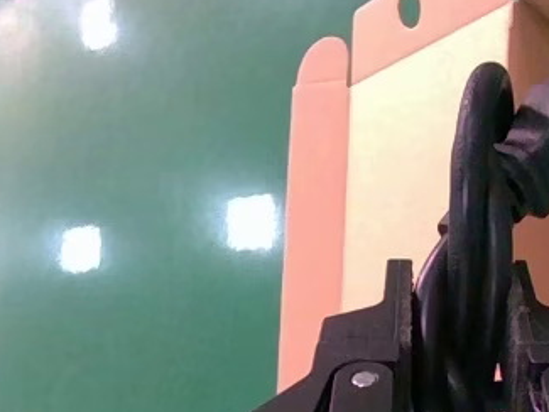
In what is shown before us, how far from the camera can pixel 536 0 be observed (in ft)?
1.241

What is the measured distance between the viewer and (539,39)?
0.388 metres

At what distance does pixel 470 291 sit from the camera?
0.146 metres

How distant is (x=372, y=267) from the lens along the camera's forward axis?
0.456 metres

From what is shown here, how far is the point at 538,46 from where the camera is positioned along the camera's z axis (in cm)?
38.7

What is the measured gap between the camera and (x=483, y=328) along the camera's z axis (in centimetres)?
14.6

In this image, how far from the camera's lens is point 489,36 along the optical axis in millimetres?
417

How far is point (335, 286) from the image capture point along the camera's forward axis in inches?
18.73

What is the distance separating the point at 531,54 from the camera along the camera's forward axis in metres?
0.383
